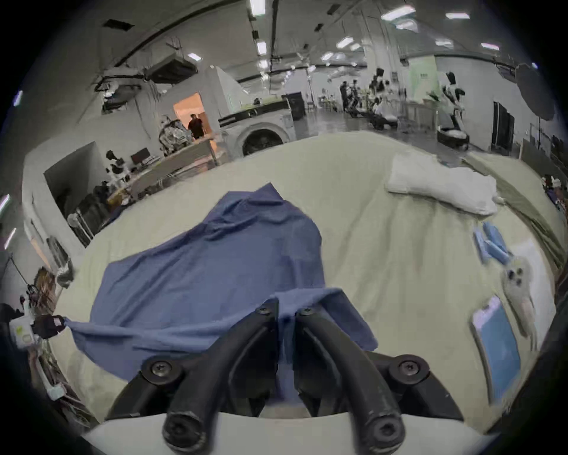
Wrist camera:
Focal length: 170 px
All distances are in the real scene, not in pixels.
Between the point at (x=338, y=236) and the point at (x=271, y=157), the distance is 55.6 cm.
distance from the point at (x=233, y=163) to the point at (x=185, y=183) is roughly 28.3 cm
The point at (x=332, y=233) and the point at (x=324, y=214) are 5.6 cm apart.
Along the camera's viewing axis, the point at (x=338, y=236) is 26.6 cm out.
When the point at (x=185, y=183) and the point at (x=324, y=214) are compared by camera distance, the farther is the point at (x=185, y=183).
